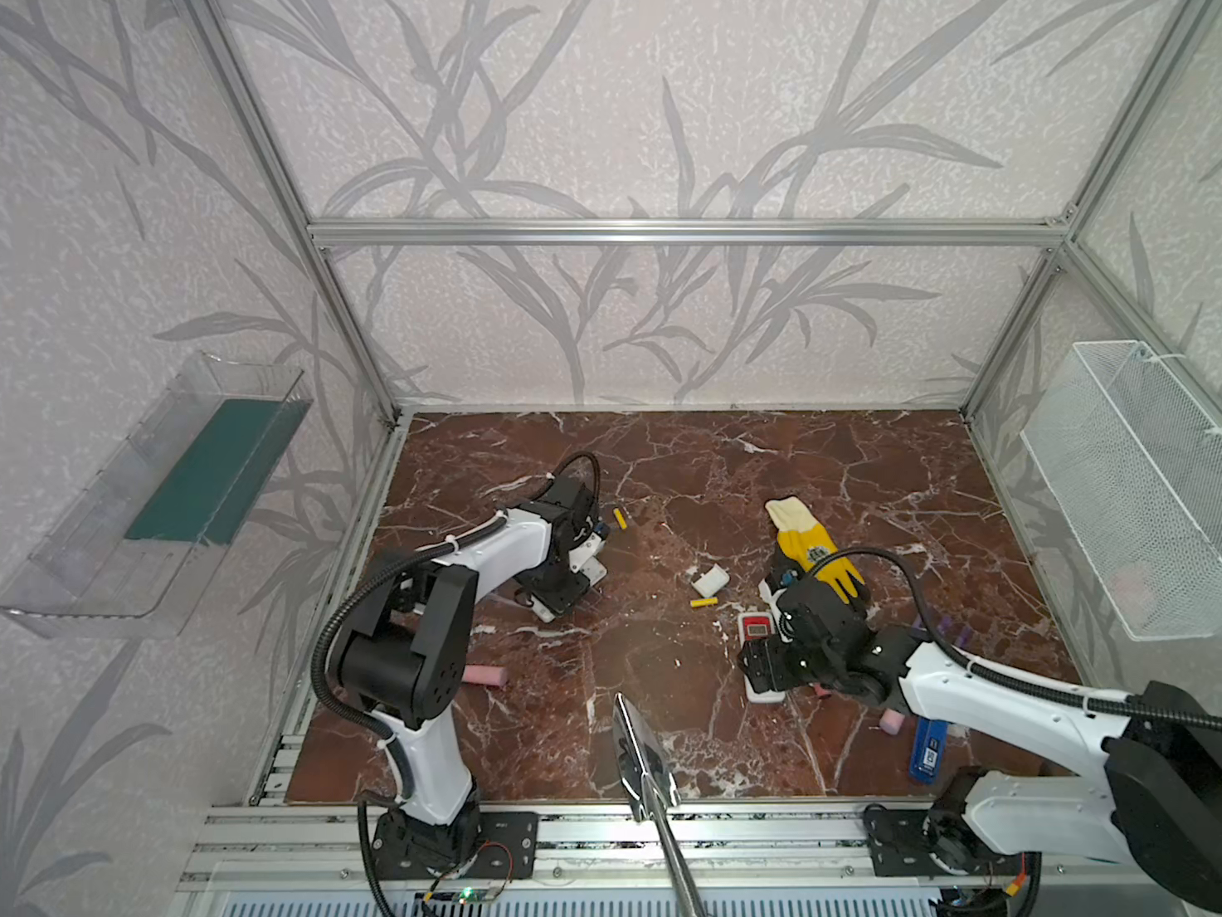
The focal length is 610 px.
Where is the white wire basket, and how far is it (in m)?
(1142, 524), 0.818 m
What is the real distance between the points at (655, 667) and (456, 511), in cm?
45.7
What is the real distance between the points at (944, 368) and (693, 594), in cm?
69.6
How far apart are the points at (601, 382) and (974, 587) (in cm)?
77.0
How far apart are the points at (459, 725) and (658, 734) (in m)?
0.28
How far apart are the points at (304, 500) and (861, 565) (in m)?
0.93
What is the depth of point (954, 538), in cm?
105.7
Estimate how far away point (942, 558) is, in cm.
103.3
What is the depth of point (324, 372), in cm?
106.8
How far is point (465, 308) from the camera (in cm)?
110.7
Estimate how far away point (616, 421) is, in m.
1.24
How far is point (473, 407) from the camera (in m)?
1.28
